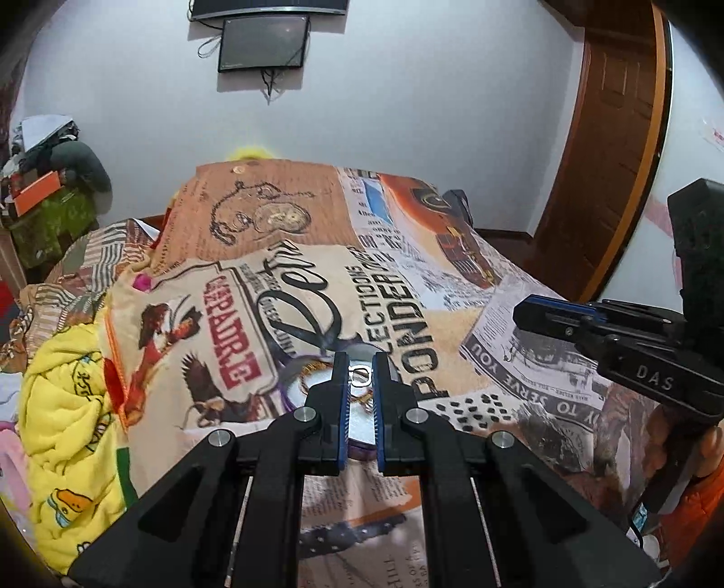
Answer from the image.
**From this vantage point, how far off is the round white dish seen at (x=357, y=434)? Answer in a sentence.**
The camera is 18.8 cm from the round white dish seen at (x=357, y=434).

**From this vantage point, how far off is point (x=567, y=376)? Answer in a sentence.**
The camera is 27.0 cm from point (x=567, y=376).

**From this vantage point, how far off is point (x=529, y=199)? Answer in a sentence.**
The camera is 184.6 cm from point (x=529, y=199).

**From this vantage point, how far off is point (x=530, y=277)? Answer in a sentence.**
The camera is 52.8 cm from point (x=530, y=277).

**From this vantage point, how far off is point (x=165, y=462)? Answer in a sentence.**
The camera is 18.3 cm from point (x=165, y=462).

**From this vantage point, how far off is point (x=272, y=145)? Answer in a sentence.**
The camera is 120.5 cm from point (x=272, y=145).

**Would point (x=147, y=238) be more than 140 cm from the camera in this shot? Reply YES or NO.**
NO

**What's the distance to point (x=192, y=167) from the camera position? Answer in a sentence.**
It's 113.0 cm away.

